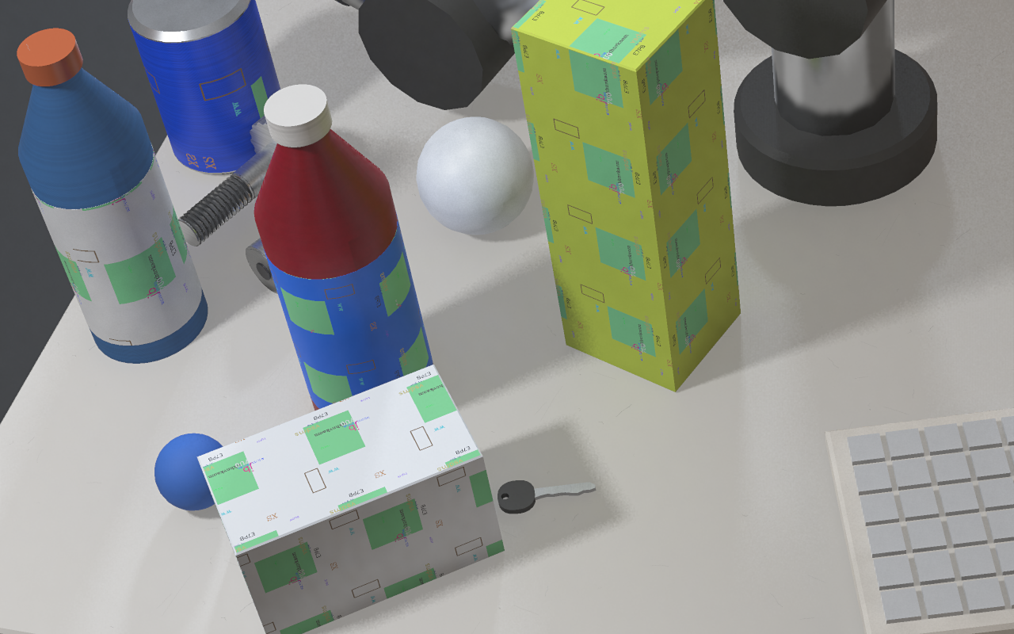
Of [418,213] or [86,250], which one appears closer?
[86,250]

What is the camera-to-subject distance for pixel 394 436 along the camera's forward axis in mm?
983

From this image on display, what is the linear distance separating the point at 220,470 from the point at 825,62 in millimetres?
394

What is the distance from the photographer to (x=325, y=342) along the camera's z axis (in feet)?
3.383

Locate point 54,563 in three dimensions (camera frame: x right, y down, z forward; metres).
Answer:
(-0.232, 0.127, 1.055)

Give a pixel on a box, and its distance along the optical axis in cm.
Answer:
(633,177), 97.5 cm

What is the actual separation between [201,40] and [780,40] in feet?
1.082

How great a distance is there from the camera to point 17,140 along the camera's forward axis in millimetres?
2388

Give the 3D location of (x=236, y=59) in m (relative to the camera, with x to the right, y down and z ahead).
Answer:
(-0.157, -0.149, 1.193)

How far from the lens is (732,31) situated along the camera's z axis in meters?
1.276

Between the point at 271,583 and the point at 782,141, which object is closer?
the point at 271,583

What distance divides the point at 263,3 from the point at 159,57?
0.193 m

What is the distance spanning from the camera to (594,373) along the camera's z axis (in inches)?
43.06

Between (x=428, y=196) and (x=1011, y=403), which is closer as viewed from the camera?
(x=1011, y=403)

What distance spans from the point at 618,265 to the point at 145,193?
0.829 feet

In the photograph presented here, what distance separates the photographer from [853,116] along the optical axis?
1.135m

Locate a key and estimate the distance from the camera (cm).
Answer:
[528, 494], 103.8 cm

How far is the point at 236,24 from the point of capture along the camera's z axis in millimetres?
1181

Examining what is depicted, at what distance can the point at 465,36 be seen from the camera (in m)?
1.169
